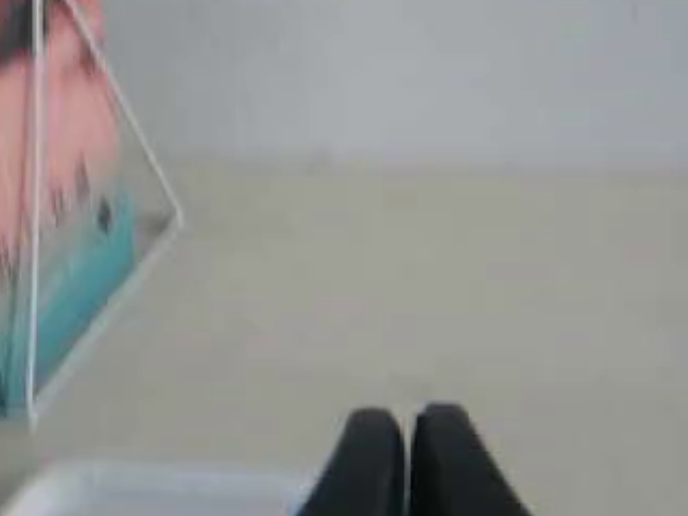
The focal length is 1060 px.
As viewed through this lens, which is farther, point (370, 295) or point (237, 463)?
point (370, 295)

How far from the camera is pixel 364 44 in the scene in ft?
2.219

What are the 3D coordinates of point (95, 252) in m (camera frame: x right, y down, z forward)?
(-0.133, -0.003, 0.580)

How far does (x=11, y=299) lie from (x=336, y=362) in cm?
15.0

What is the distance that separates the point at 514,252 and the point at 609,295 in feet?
0.221

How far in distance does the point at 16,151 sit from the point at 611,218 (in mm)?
337

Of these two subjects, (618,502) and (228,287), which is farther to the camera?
(228,287)

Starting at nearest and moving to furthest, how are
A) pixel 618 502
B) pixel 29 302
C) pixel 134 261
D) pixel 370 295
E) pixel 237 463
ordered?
pixel 618 502 → pixel 237 463 → pixel 29 302 → pixel 370 295 → pixel 134 261

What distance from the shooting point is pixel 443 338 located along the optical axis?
527mm

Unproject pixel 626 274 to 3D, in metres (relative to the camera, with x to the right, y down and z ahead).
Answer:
(0.153, 0.009, 0.565)

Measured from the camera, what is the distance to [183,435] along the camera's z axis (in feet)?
1.574

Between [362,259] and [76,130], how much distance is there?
0.171 metres

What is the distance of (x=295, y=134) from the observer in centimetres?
72.3

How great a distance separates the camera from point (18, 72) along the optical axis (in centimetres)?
48.6

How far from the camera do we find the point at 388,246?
617 mm

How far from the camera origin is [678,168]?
0.663 m

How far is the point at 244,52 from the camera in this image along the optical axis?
702 mm

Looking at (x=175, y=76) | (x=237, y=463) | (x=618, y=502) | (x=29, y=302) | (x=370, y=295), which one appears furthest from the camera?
(x=175, y=76)

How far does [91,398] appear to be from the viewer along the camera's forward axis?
51.3cm

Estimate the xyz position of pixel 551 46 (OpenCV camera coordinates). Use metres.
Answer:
(0.128, -0.131, 0.644)

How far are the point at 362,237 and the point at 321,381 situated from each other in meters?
0.146

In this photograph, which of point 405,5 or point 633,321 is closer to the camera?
point 633,321

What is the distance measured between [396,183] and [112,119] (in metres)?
0.190
